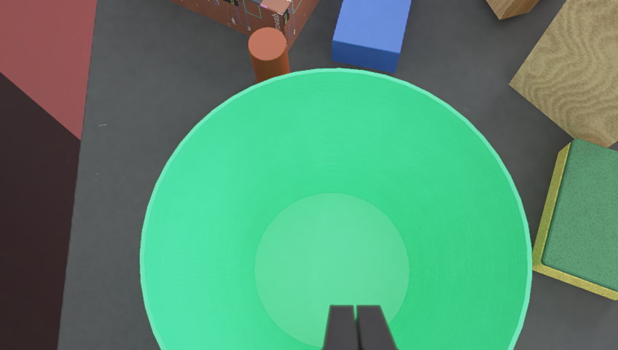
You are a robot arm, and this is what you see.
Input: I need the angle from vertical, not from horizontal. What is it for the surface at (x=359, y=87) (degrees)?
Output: 13
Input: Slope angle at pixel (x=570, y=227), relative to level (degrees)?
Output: 0
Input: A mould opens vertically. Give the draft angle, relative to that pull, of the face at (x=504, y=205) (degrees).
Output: 13
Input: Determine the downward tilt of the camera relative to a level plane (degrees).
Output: 71
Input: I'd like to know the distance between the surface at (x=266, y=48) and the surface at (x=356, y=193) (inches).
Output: 4.9
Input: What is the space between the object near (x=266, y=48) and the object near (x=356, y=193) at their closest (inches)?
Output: 1.9
